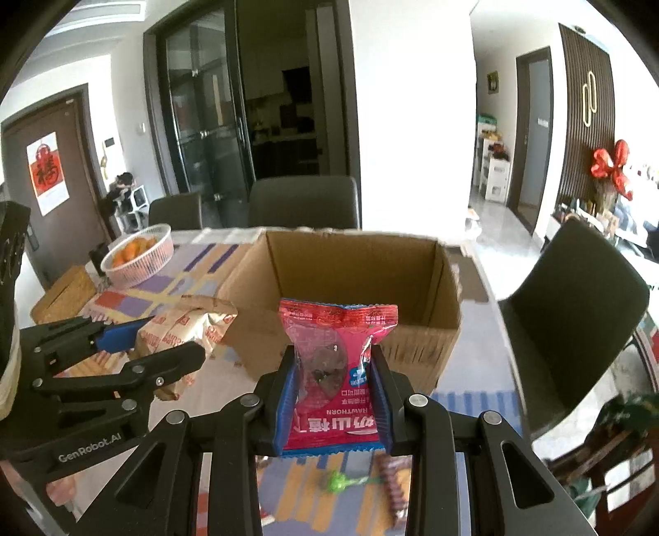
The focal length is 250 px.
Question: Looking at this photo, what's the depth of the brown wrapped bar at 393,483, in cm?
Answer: about 19.4 cm

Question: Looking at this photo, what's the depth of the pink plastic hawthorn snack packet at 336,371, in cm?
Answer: about 9.6 cm

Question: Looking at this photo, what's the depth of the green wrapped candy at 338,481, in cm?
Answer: about 19.4 cm

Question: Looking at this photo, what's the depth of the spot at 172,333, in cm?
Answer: about 12.5 cm

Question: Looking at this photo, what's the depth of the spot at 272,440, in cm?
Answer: about 6.1 cm

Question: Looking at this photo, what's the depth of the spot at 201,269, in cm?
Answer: about 56.3 cm

